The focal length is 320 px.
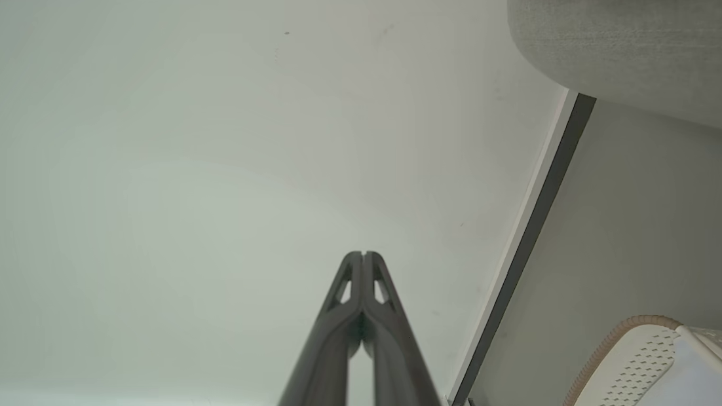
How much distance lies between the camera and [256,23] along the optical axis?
556 millimetres

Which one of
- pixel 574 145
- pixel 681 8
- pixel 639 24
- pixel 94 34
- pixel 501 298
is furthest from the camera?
pixel 501 298

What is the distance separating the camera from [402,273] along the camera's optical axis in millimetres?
771

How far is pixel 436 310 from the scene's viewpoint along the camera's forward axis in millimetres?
824

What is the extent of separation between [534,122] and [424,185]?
246mm

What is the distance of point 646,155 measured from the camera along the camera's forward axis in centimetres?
50.9

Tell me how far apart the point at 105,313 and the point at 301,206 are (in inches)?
23.88

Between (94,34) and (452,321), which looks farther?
(452,321)

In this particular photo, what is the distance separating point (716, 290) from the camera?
1.226ft

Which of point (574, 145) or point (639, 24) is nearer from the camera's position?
point (639, 24)

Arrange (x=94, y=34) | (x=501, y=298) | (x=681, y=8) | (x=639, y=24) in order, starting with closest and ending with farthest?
(x=681, y=8)
(x=639, y=24)
(x=94, y=34)
(x=501, y=298)

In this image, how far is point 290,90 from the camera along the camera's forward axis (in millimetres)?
600

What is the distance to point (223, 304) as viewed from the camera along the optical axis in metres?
0.79

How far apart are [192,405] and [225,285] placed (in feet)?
1.77

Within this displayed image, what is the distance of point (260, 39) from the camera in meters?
0.57

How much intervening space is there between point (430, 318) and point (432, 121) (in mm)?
517

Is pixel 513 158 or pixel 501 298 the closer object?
pixel 513 158

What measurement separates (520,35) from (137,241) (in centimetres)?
80.4

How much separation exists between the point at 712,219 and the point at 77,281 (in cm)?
122.2

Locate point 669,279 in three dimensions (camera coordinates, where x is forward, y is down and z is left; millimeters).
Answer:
(438, 112, -460)

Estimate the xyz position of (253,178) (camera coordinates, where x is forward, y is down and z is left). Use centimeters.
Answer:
(66.3, -4.9, 22.0)

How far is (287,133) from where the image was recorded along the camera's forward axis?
0.63 metres

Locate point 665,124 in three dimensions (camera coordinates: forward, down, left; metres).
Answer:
(0.483, -0.125, -0.474)
